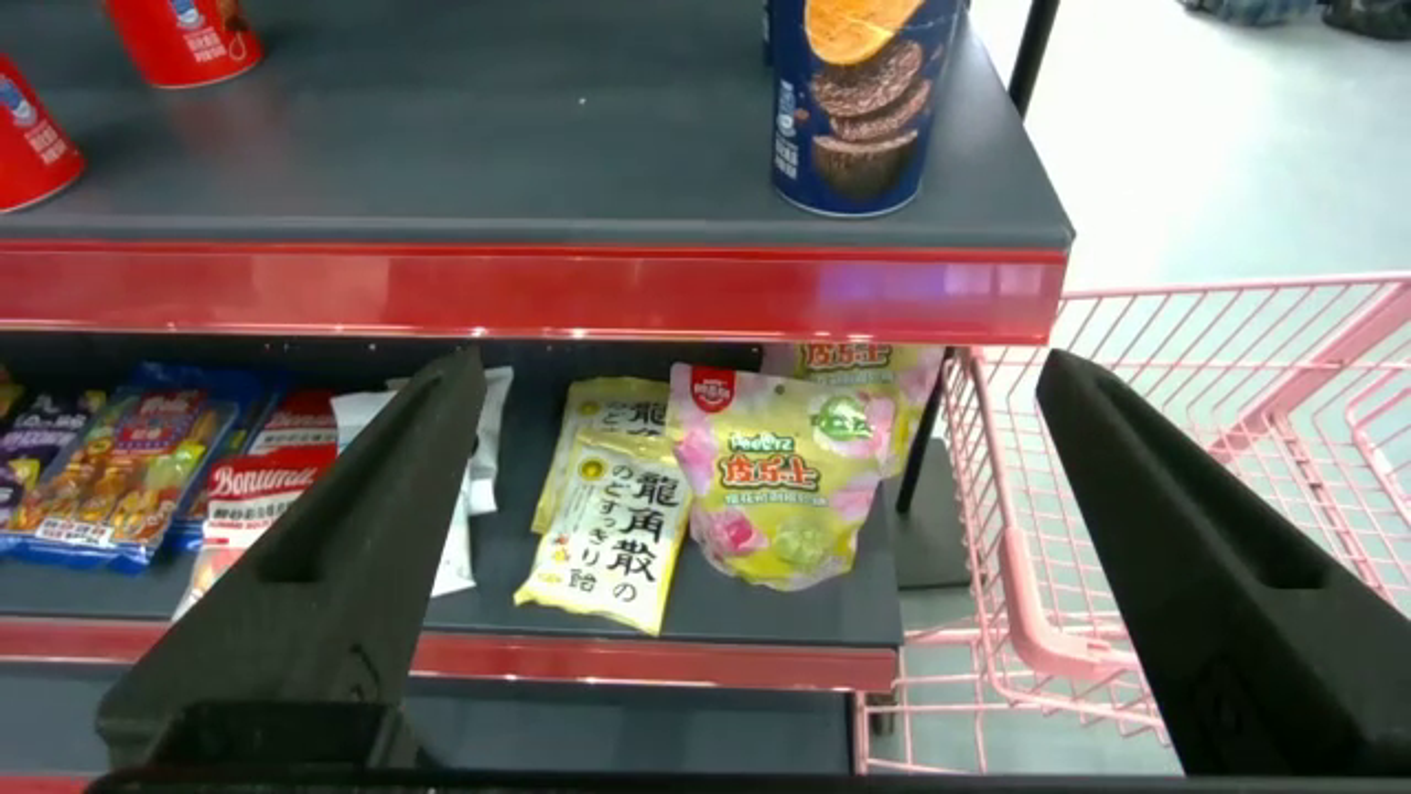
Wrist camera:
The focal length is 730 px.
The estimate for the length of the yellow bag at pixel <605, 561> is 17.7 cm.
